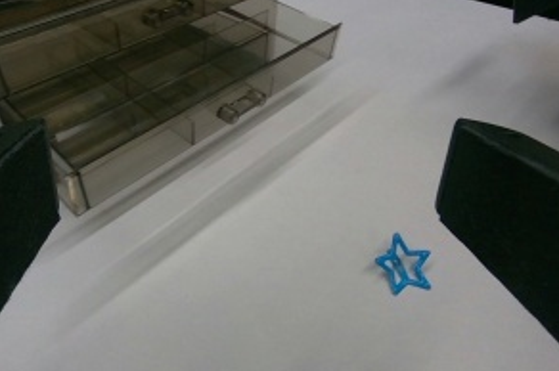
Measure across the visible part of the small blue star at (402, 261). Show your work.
True span ≈ 2.5 cm
Endpoints: (402, 240), (402, 287)
Apparent span = 287 - 240 = 47 px
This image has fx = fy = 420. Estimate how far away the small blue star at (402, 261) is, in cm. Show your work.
Depth = focal length * true span / apparent span = 420 * 2.5 / 47 = 22.3 cm
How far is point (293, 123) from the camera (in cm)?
32.5
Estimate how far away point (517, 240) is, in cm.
7.5
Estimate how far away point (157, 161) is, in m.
0.237
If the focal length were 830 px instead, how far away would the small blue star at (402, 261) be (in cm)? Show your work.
Depth = focal length * true span / apparent span = 830 * 2.5 / 47 = 44.1 cm
